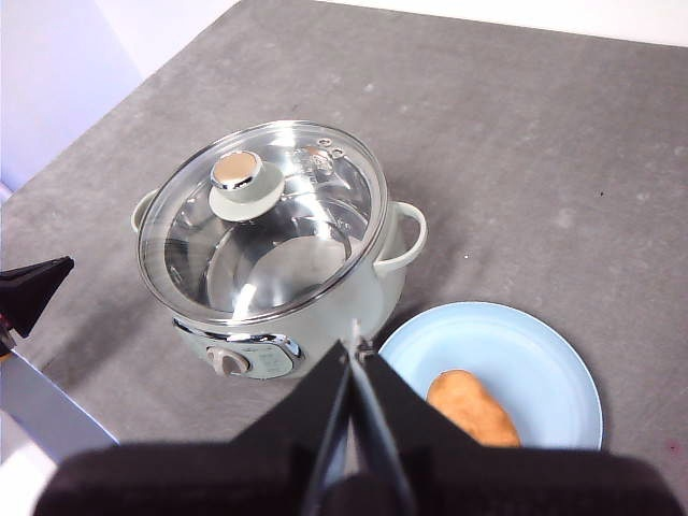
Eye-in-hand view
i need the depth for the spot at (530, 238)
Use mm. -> 533 mm
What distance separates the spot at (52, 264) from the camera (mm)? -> 481 mm
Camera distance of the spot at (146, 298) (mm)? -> 599 mm
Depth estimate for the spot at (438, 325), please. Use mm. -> 478 mm
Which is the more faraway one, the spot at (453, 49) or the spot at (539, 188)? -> The spot at (453, 49)
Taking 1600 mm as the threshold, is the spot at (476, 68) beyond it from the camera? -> No
